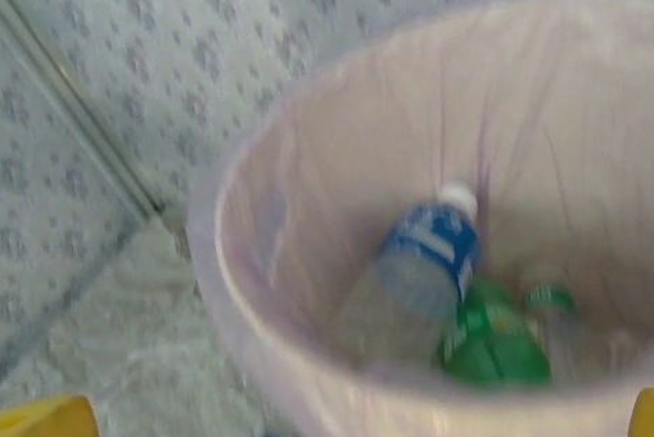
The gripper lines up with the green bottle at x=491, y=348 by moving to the right.
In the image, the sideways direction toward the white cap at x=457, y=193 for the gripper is right.
